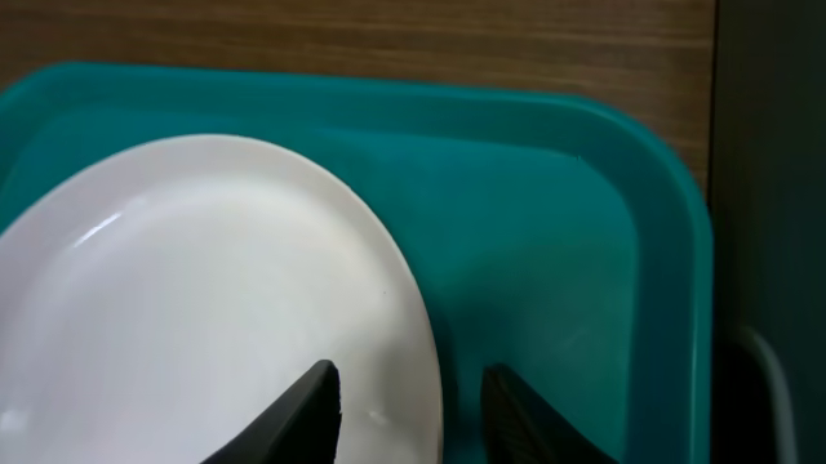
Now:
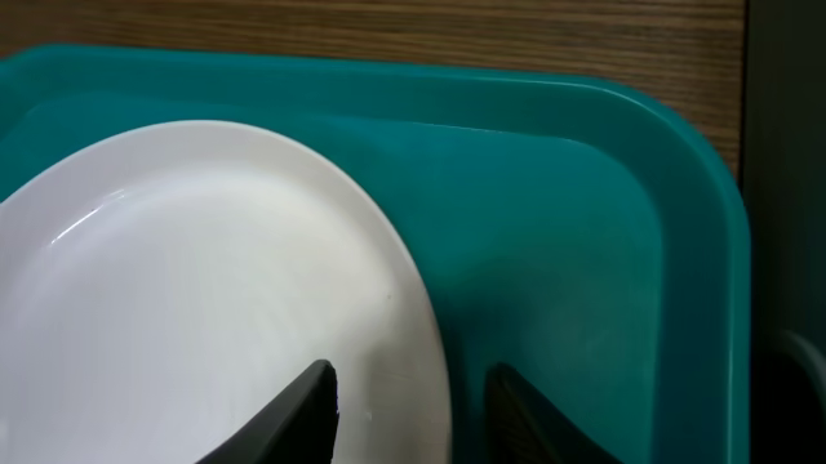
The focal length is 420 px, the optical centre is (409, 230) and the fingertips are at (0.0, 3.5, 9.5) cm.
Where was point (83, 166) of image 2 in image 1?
[97, 179]
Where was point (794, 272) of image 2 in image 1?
[751, 273]
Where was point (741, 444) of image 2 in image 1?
[702, 428]
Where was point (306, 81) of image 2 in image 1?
[307, 97]
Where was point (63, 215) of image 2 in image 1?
[79, 225]
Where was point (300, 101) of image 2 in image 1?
[301, 115]
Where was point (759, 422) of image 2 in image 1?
[720, 408]
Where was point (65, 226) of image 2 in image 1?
[80, 235]
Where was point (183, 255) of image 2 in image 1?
[193, 261]
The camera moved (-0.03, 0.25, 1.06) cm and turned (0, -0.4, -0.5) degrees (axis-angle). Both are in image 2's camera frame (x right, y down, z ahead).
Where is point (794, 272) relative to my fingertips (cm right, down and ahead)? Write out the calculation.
Match in image 1: (751, 273)
Lens distortion: small
Without the rotation = (751, 273) rotated by (0, 0.4, 0.5) degrees = (756, 276)
Parallax in x = 756 - 794 = -38 px
Pixels from centre = 756 - 409 = 347 px
Depth = (focal length * move right - pixels from centre * move ahead) / parallax = (420 * (-0.03) - 347 * 1.06) / (-38) = (-12.6 - 367.82) / (-38) = -380.42 / (-38) = 10.0 cm
Right of the camera = (x - centre x) * depth / focal length = (794 - 409) * 10.0 / 420 = 9.2 cm
Down from the camera = (y - centre y) * depth / focal length = (272 - 230) * 10.0 / 420 = 1.0 cm
From the fingertips = (right, down, depth) - fingertips = (9.2, 1.0, 10.0) - (0.0, 3.5, 9.5) = (9.2, -2.5, 0.5) cm
If I closed now, would that point be between the fingertips? no
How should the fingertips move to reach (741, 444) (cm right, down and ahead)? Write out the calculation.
Match in image 1: (702, 428)
Lens distortion: small
Without the rotation = (702, 428) rotated by (0, 0.4, 0.5) degrees = (705, 432)
Parallax in x = 705 - 741 = -36 px
Pixels from centre = 705 - 409 = 296 px
Depth = (focal length * move right - pixels from centre * move ahead) / parallax = (420 * (-0.03) - 296 * 1.06) / (-36) = (-12.6 - 313.76) / (-36) = -326.36 / (-36) = 9.1 cm
Right of the camera = (x - centre x) * depth / focal length = (741 - 409) * 9.1 / 420 = 7.2 cm
Down from the camera = (y - centre y) * depth / focal length = (444 - 230) * 9.1 / 420 = 4.6 cm
From the fingertips = (right, down, depth) - fingertips = (7.2, 4.6, 9.1) - (0.0, 3.5, 9.5) = (7.2, 1.1, -0.4) cm
If I closed now, would that point be between the fingertips? no
